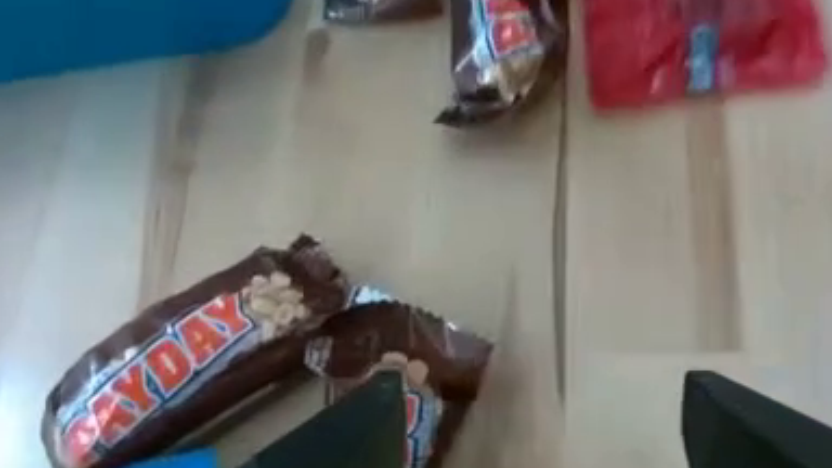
Given that the dark brown candy bar at column 196, row 358 won't move, must the red packet at column 700, row 14 go left or right to reach it?
A: left
B: right

A

If the gripper fingers can only open to 8cm, is the dark brown candy bar at column 196, row 358 too wide to fit between them?
A: No
B: Yes

A

To reach the red packet at column 700, row 14 in this image, which way should the dark brown candy bar at column 196, row 358 go vertically?
A: down
B: up

B

